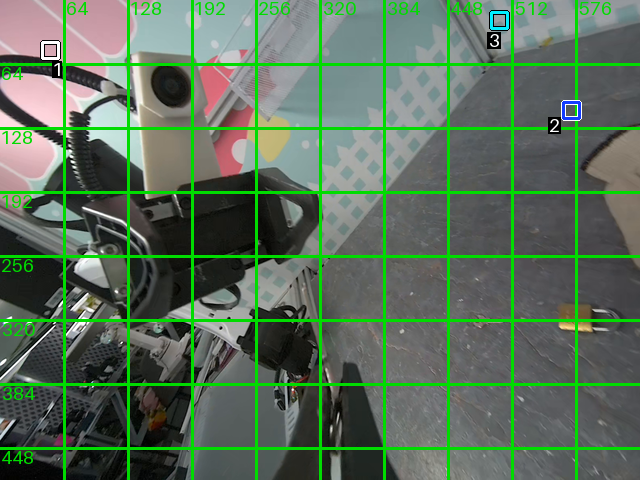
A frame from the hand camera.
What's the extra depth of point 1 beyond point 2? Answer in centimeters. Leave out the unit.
18.3
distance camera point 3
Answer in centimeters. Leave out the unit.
58.0
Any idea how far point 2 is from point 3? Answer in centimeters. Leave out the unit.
35.5
